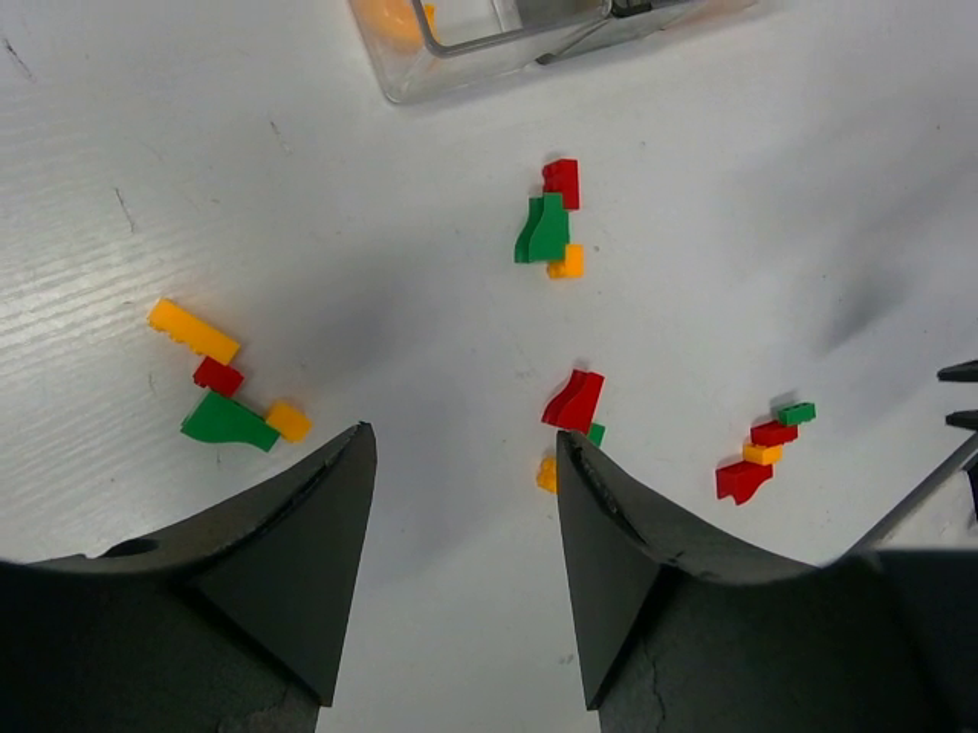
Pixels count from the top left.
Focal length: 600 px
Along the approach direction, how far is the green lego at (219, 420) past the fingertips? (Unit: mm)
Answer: About 47mm along the axis.
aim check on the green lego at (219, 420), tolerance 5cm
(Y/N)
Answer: N
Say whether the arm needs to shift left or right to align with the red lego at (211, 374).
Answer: Left, I think.
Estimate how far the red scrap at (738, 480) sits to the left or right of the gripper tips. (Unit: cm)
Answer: My estimate is 15.5cm to the right.
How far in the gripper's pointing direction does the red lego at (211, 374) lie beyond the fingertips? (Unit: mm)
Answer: 59mm ahead.
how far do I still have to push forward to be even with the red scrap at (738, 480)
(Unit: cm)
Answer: Still 9.6cm.
